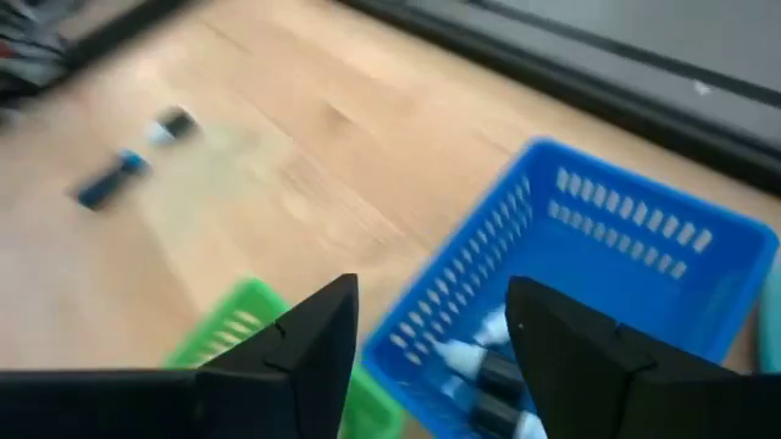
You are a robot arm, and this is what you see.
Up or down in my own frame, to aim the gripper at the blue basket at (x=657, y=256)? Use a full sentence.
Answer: In the gripper frame, the vertical direction toward the blue basket at (x=657, y=256) is down.
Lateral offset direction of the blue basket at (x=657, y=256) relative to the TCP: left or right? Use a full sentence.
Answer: Compared with the jaws, the blue basket is off to the right.
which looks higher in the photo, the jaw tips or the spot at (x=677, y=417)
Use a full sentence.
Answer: The jaw tips are higher in the photo.
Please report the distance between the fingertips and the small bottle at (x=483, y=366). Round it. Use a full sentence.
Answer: The gap from the gripper tips to the small bottle at (x=483, y=366) is around 0.11 metres.
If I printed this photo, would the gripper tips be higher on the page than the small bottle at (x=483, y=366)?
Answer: Yes.
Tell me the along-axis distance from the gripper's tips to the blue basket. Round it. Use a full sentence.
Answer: Only counting the approach direction, the blue basket is forward of the fingertip plane by 0.09 metres.
